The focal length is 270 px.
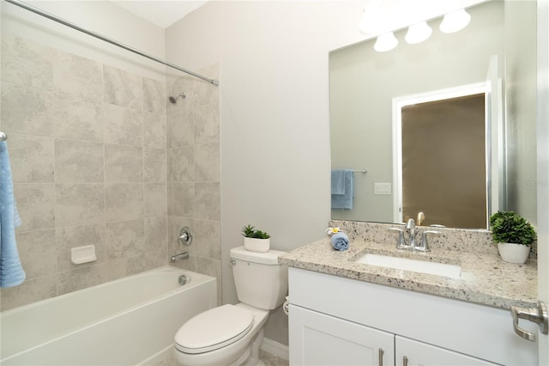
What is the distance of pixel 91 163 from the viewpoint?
2.00 metres

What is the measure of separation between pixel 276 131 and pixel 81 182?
1468mm

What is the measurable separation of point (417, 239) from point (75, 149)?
227cm

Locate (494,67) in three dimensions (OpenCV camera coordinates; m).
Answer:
(0.97, -0.51, 1.18)

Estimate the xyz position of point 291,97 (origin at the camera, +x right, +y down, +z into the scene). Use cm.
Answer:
(11, -55, 174)

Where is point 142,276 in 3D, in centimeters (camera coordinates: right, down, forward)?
(-110, 78, 223)

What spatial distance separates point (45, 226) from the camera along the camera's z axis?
1.77 metres

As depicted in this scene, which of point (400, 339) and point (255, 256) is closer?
point (400, 339)

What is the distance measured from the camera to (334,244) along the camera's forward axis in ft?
4.23

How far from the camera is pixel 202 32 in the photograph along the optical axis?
7.30 ft

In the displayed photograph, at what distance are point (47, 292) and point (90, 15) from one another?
6.57 feet

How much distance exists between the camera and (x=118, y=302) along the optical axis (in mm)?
2068

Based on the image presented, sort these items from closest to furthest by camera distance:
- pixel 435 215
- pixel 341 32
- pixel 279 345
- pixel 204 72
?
1. pixel 435 215
2. pixel 341 32
3. pixel 279 345
4. pixel 204 72

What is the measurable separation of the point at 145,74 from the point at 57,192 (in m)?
1.20

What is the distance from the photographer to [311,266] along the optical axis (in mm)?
1106

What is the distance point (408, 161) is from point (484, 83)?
18.0 inches

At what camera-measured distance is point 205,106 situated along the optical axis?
2178 mm

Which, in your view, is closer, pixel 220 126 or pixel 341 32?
pixel 341 32

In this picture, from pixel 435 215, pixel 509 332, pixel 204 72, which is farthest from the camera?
pixel 204 72

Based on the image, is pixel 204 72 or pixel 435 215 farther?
pixel 204 72

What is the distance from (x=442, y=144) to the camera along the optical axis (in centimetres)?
129

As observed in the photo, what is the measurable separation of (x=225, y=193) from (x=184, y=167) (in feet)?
1.75

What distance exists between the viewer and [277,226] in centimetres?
182
